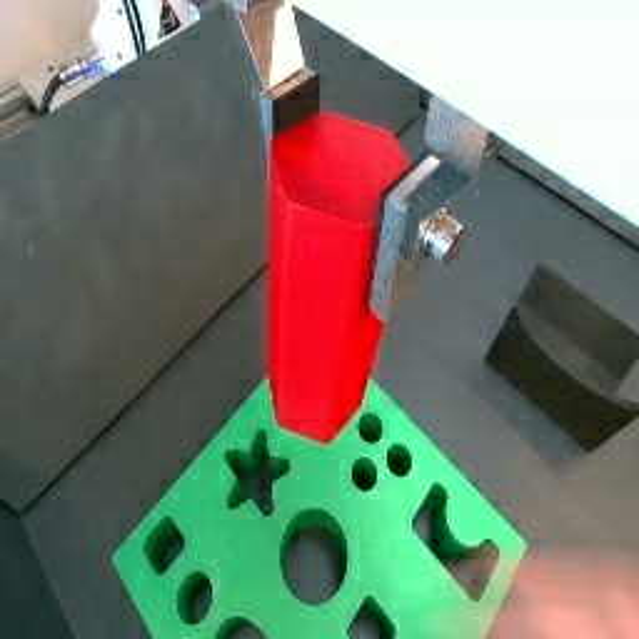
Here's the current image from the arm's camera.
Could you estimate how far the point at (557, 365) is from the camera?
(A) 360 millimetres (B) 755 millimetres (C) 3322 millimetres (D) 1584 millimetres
A
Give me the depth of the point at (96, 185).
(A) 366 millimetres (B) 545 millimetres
A
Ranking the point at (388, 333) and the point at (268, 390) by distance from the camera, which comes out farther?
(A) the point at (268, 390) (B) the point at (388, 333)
B
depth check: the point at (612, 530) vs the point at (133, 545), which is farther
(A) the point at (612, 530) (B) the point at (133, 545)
A
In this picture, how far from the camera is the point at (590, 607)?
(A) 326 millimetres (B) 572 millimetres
A
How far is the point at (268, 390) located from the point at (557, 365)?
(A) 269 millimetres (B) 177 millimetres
A
